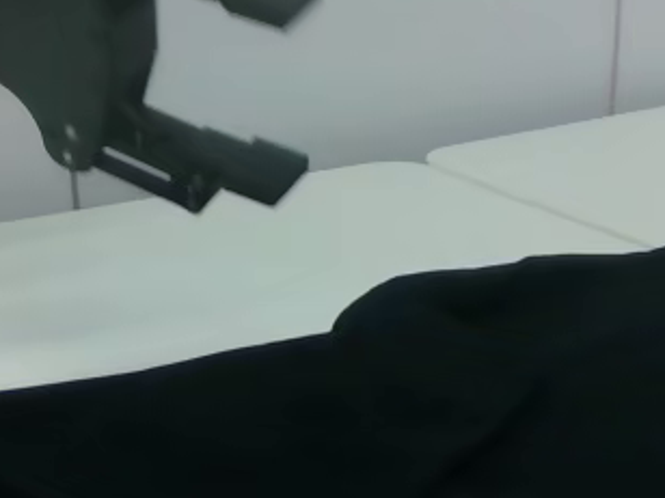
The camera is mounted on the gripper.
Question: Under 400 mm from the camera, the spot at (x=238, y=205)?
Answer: No.

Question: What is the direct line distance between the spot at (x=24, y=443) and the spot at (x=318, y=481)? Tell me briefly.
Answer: approx 107 mm

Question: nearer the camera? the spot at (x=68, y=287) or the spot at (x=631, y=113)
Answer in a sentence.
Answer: Pretty sure it's the spot at (x=68, y=287).

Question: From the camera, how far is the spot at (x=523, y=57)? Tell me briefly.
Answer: About 923 mm from the camera.

